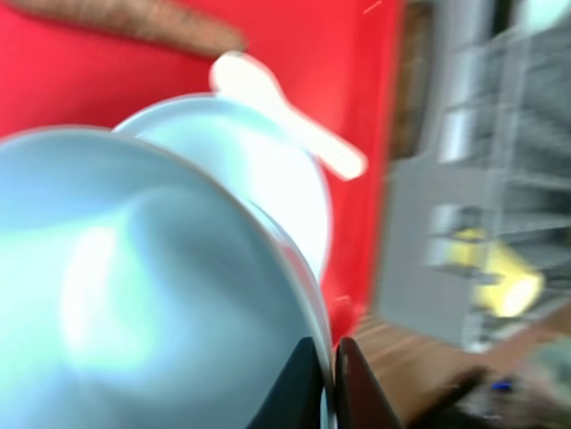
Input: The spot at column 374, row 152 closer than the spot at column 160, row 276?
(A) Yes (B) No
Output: B
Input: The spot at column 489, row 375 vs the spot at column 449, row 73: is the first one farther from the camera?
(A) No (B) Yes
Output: B
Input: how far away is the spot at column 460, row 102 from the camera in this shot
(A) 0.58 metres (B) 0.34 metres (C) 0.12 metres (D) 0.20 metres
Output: B
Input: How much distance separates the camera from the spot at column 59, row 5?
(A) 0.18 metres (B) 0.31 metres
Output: A
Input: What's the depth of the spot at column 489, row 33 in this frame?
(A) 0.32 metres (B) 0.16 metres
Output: A
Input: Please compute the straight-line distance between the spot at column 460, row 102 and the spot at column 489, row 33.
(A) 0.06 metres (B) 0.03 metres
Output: A
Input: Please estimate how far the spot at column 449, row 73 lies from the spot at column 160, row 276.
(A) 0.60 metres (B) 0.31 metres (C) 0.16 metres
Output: B
